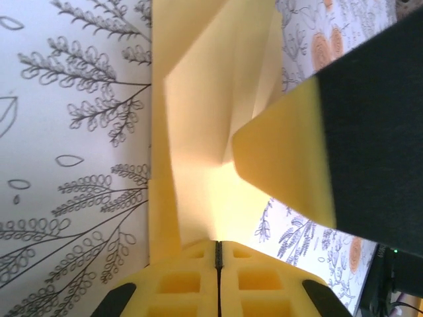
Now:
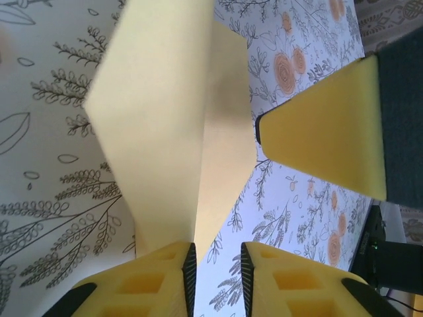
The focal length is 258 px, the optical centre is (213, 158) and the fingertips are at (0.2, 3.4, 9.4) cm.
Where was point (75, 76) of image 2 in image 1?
[81, 48]
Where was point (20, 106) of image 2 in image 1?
[3, 88]
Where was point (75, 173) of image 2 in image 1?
[79, 179]
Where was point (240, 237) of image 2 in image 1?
[267, 247]
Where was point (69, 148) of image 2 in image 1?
[72, 146]
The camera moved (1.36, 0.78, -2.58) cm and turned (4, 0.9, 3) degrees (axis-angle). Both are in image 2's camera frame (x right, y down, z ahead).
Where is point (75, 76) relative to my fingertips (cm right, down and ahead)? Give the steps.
Same point in image 1: (81, 48)
Lens distortion: small
Without the rotation = (81, 48) rotated by (-4, -0.9, -3) degrees = (74, 75)
Disparity in x = 74 - 75 = -1 px, too small to triangulate
Estimated depth ≈ 10.3 cm
Right of the camera = (x - centre x) × depth / focal length = (75 - 213) × 10.3 / 258 = -5.5 cm
Down from the camera = (y - centre y) × depth / focal length = (76 - 158) × 10.3 / 258 = -3.3 cm
Offset = (right, down, depth) - fingertips = (-5.5, -3.3, 10.3) - (0.2, 3.4, 9.4) = (-5.7, -6.7, 0.9) cm
Between the fingers? no
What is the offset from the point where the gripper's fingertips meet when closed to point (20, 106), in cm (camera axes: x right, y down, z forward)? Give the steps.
Same point in image 1: (3, 88)
Lens distortion: small
Without the rotation = (3, 88) rotated by (-4, -0.9, -3) degrees = (-4, 117)
Disparity in x = -4 - 20 = -24 px
Pixels from centre = -4 - 213 = -217 px
Depth = (focal length × move right - pixels from centre × move ahead) / disparity = (258 × 1.36 - (-217) × (-2.58)) / (-24) = (350.88 - 559.86) / (-24) = -208.98 / (-24) = 8.7 cm
Right of the camera = (x - centre x) × depth / focal length = (20 - 213) × 8.7 / 258 = -6.5 cm
Down from the camera = (y - centre y) × depth / focal length = (106 - 158) × 8.7 / 258 = -1.8 cm
Offset = (right, down, depth) - fingertips = (-6.5, -1.8, 8.7) - (0.2, 3.4, 9.4) = (-6.7, -5.2, -0.7) cm
Between the fingers? no
